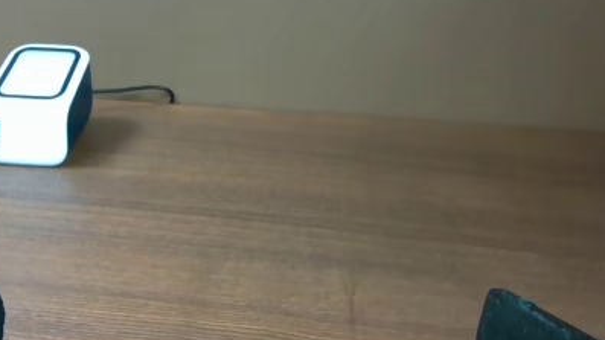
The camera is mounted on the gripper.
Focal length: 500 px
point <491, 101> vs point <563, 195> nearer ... point <563, 195>
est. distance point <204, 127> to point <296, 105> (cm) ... 12.6
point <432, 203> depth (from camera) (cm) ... 47.7
